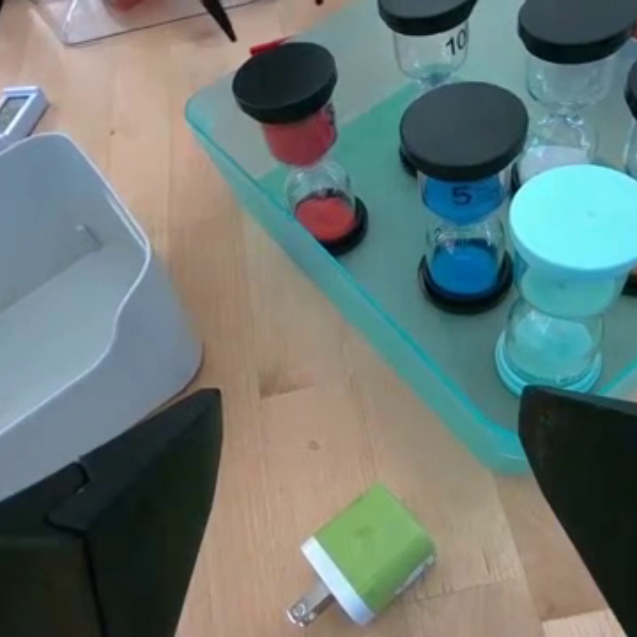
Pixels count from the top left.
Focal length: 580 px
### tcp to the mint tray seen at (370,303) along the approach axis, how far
113 millimeters

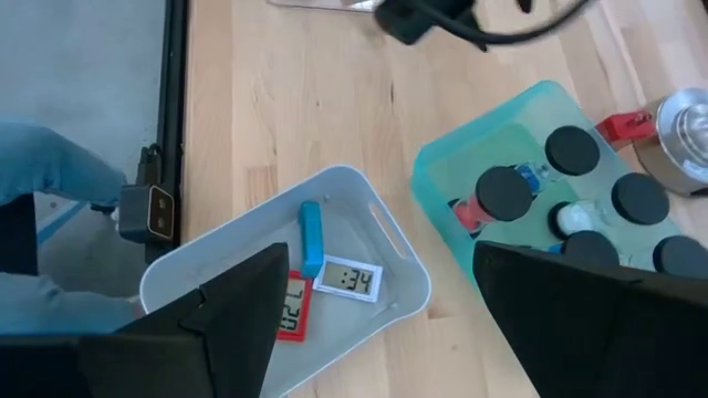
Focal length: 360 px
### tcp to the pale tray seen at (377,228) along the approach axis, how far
207 millimeters

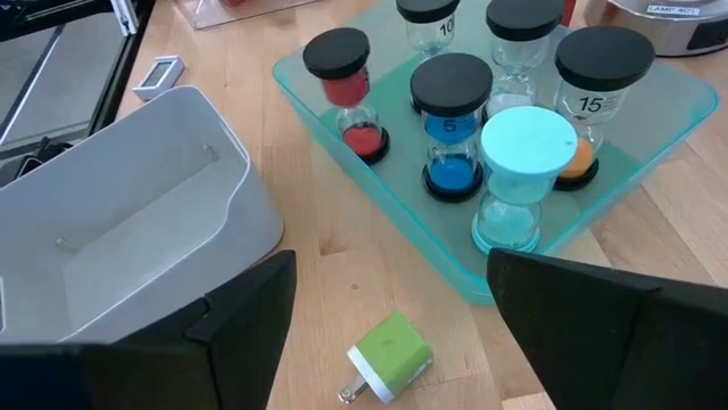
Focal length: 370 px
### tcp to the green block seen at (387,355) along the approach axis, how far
64 millimeters

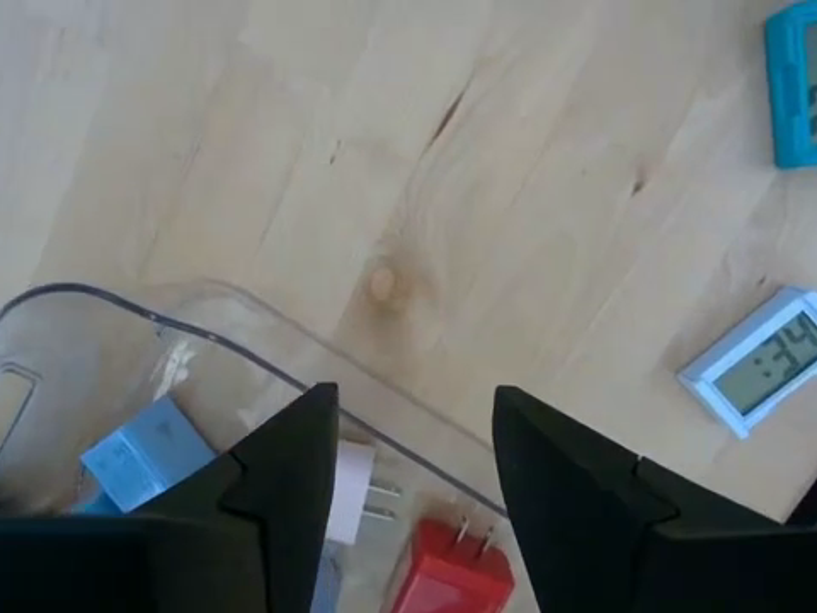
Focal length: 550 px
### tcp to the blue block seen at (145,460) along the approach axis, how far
94 millimeters

